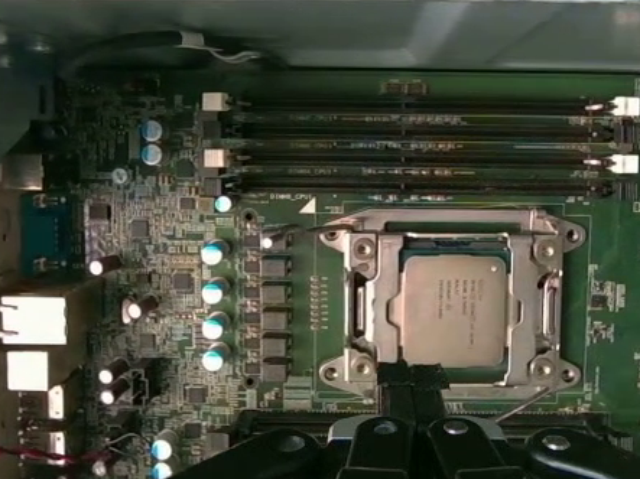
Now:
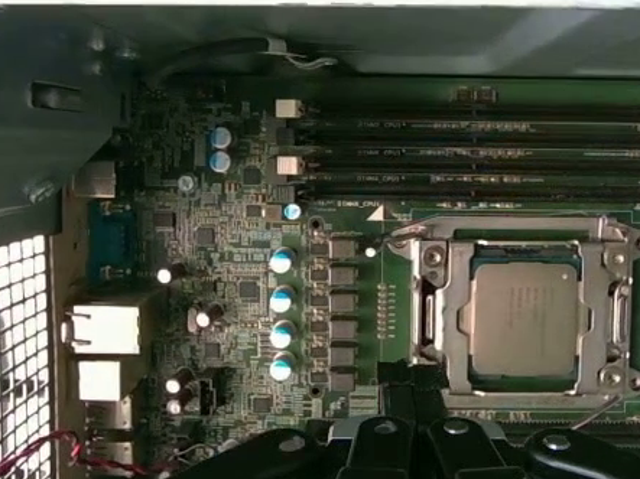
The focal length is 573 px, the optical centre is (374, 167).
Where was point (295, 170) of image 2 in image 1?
[222, 163]
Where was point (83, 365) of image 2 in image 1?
[11, 356]
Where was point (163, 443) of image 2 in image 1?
[100, 433]
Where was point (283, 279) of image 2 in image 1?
[217, 270]
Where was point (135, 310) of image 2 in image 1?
[61, 301]
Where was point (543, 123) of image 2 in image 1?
[473, 116]
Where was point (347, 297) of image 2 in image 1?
[278, 289]
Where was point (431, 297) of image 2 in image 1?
[361, 289]
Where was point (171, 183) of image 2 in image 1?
[105, 176]
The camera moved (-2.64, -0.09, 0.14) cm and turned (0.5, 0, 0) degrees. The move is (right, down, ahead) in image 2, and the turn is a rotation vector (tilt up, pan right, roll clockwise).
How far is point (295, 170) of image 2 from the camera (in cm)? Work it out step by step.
Same point in image 1: (222, 163)
Lens distortion: small
Corrected for the turn = (222, 163) rotated by (-0.5, 0, 0) degrees = (222, 168)
Parallax in x = 222 - 295 = -73 px
Pixels from centre = 222 - 374 = -152 px
Depth = (focal length × move right - pixels from centre × move ahead) / parallax = (573 × (-2.64) - (-152) × 0.14) / (-73) = (-1512.72 - (-21.28)) / (-73) = -1491.44 / (-73) = 20.4 cm
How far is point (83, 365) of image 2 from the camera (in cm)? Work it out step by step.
Same point in image 1: (11, 356)
Lens distortion: small
Corrected for the turn = (11, 356) rotated by (-0.5, 0, 0) degrees = (10, 362)
Parallax in x = 10 - 83 = -73 px
Pixels from centre = 10 - 374 = -364 px
Depth = (focal length × move right - pixels from centre × move ahead) / parallax = (573 × (-2.64) - (-364) × 0.14) / (-73) = (-1512.72 - (-50.96)) / (-73) = -1461.76 / (-73) = 20.0 cm
